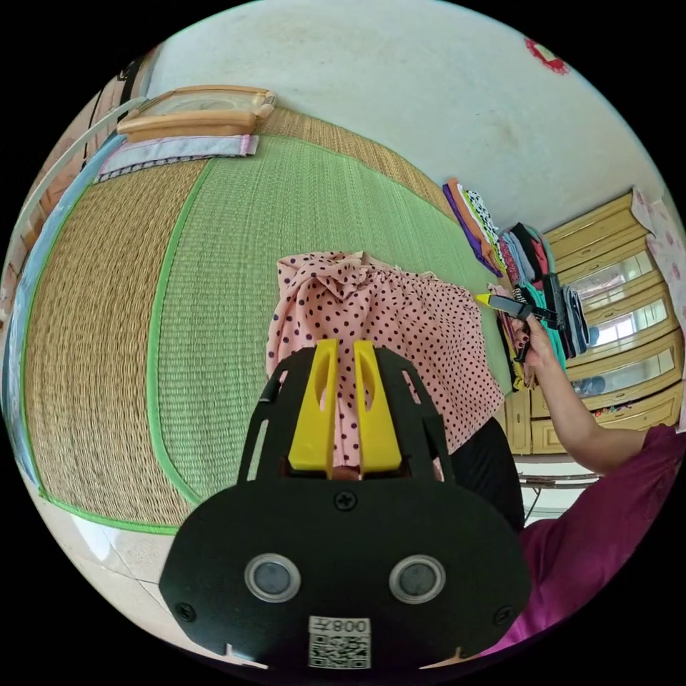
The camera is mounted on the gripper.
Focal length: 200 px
(1) Estimate the distance between the camera and the shirt near (x=400, y=321). (Unit: cm)
Solution: 40.1 cm
(2) Find the distance between the spot at pixel (x=423, y=334) and the camera. (Unit: cm)
Solution: 42.5 cm
(3) Give a pixel on a green mat, and its distance along the optical axis in cm.
Solution: (x=236, y=286), 27.4 cm
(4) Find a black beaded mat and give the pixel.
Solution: No black beaded mat in this image
(5) Does the camera see the spot at pixel (x=461, y=236) at a greater distance than the spot at pixel (x=457, y=342)? Yes or no?
Solution: Yes
